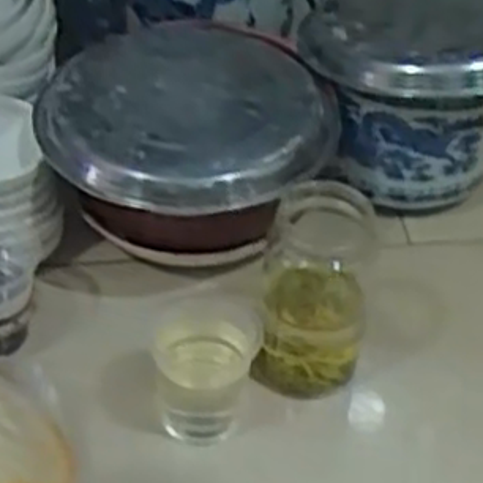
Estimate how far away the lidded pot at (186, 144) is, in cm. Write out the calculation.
Edge pixels: (36, 138), (339, 138)
Actual span ≈ 21.7 cm
Span in the image = 339 - 36 = 303 px
Focal length ≈ 1100 px
Depth = focal length · actual span / span in the image = 1100 · 21.7 / 303 = 78.8 cm
